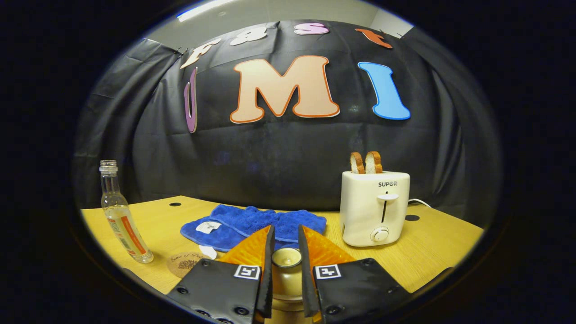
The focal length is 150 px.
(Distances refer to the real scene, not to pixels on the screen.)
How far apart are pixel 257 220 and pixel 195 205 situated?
1.207 ft

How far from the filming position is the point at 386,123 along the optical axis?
38.5cm

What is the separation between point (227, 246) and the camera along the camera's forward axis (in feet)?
0.76

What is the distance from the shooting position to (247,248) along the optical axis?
87 mm

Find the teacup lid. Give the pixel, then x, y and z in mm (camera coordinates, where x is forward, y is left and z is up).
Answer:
(286,257), at (93, 1, -84)

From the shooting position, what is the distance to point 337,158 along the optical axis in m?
0.44

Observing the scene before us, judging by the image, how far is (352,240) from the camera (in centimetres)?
23.1

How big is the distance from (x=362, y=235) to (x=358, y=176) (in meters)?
0.13

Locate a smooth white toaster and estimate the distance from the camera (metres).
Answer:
(373,208), 0.211 metres

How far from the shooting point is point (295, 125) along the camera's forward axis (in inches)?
17.67

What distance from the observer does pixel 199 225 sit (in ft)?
0.99

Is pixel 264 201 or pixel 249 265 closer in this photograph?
pixel 249 265

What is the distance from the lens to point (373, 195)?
0.21 metres

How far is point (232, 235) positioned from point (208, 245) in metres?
0.07

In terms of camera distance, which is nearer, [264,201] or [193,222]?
[193,222]

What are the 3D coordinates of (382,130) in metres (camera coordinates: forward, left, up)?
(0.392, -0.318, 0.136)

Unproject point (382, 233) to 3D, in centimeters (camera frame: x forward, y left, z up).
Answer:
(19.1, -17.3, -14.1)

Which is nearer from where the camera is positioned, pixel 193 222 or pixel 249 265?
pixel 249 265

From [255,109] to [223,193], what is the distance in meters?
0.40
